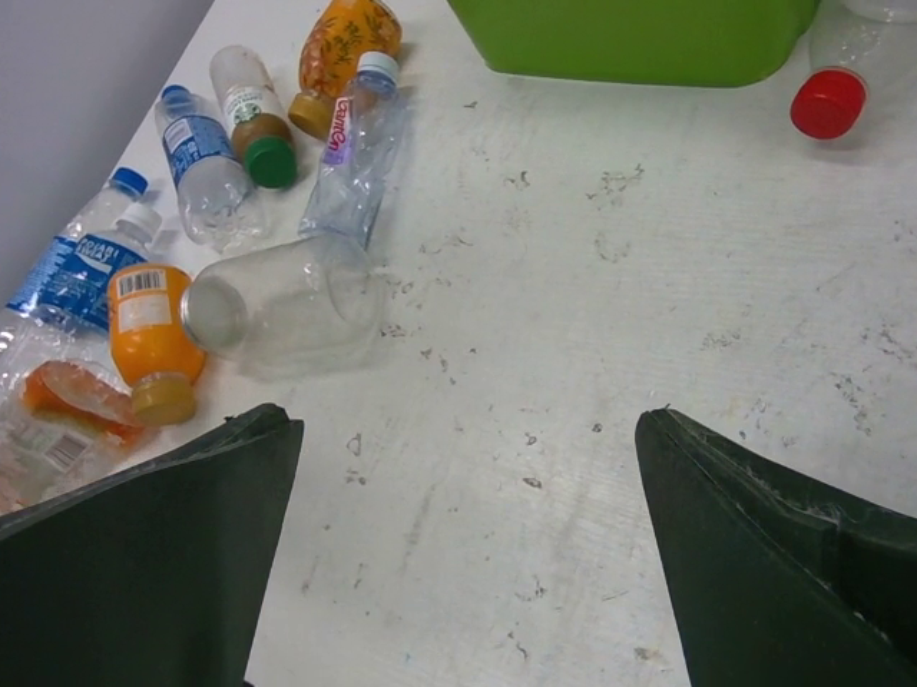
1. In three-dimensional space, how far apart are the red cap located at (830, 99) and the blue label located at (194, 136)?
47.9 cm
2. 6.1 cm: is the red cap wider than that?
no
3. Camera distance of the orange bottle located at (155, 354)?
43.9 cm
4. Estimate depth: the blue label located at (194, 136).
53.1 cm
